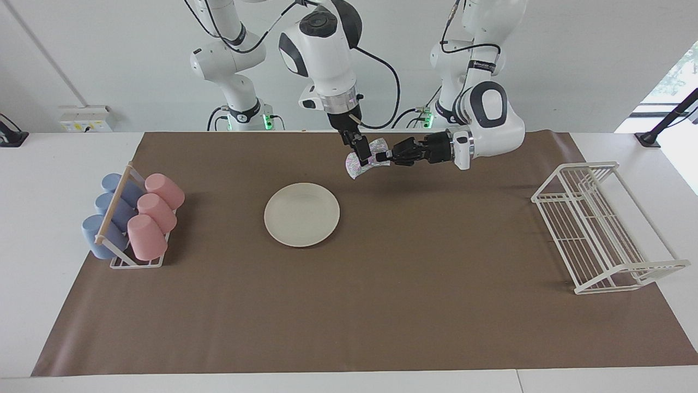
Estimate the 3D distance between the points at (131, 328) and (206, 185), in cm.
45.3
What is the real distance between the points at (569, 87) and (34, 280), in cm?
246.4
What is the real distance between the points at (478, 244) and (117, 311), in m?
0.99
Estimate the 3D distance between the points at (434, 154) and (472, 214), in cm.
33.6
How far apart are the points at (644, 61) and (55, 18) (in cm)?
286.6
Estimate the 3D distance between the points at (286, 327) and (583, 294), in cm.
78.9
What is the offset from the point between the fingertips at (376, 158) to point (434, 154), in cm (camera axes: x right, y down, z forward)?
13.6, -0.5, -3.7
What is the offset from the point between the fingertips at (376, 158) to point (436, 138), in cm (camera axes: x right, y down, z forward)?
14.1, -4.4, -3.7
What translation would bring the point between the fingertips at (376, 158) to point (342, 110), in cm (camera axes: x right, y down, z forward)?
-8.2, -8.2, -15.3
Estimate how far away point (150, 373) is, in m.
0.78
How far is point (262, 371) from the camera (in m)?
0.78
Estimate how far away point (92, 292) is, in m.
0.88
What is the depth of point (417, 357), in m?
0.80
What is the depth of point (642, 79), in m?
1.86
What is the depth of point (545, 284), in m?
0.92
